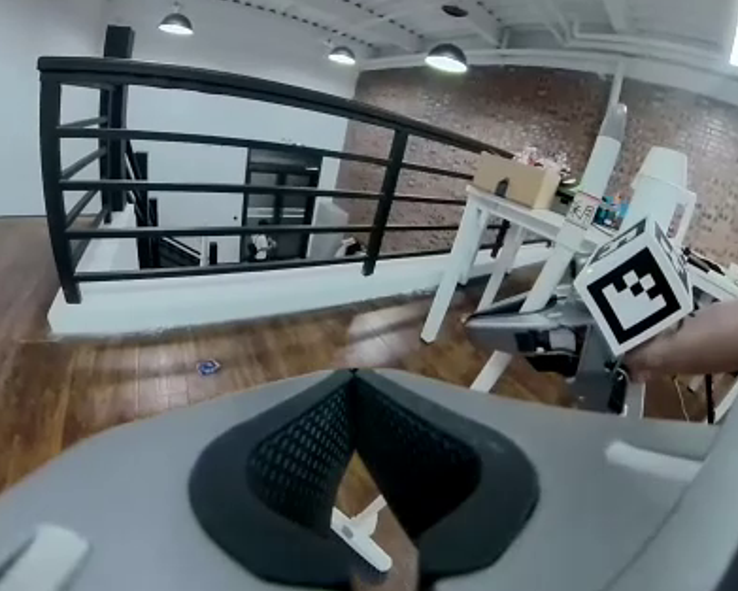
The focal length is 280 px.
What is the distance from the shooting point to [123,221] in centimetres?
140.4

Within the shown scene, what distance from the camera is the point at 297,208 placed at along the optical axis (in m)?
6.76

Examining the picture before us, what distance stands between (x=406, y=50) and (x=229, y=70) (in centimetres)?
344.9

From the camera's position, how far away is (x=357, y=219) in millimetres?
6469

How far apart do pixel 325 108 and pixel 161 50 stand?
5261mm

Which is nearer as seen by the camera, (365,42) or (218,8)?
(218,8)

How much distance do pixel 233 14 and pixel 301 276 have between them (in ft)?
18.73

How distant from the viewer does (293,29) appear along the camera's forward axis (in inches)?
157.48

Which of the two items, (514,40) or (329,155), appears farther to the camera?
(514,40)

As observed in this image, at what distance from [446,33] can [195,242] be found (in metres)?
6.14

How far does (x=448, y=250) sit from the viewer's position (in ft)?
6.59

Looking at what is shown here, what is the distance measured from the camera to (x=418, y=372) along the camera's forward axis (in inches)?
48.10

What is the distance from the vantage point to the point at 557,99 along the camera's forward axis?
2.76 m

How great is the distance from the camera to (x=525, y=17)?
7.925ft

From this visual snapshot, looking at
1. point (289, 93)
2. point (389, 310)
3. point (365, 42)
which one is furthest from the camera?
point (365, 42)

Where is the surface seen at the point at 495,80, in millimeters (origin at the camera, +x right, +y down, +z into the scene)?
(1976, -3081, 3300)

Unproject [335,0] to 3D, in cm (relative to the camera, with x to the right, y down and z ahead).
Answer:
(-44.2, -446.2, 290.1)

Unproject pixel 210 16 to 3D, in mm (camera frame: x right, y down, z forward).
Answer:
(-2833, -4888, 3083)

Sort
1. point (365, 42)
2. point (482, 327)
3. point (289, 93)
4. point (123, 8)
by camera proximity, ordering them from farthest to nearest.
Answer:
point (365, 42) → point (123, 8) → point (289, 93) → point (482, 327)

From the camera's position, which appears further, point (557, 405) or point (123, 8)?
point (123, 8)

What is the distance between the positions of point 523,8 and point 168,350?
478.8 cm

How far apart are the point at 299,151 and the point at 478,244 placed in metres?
1.38

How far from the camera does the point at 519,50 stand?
273.5 centimetres
